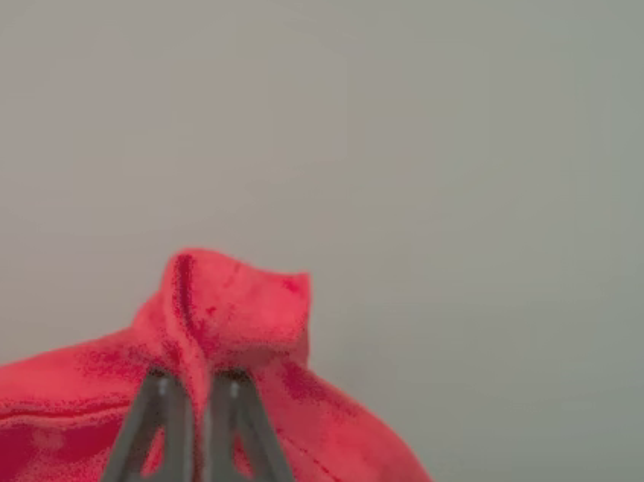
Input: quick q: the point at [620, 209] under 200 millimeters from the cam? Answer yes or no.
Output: no
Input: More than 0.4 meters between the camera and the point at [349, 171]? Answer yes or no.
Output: no
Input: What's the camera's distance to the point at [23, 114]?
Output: 27 centimeters
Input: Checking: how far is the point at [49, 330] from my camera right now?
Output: 32 centimeters
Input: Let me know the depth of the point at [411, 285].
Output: 31 centimeters
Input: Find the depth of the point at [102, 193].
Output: 29 centimeters
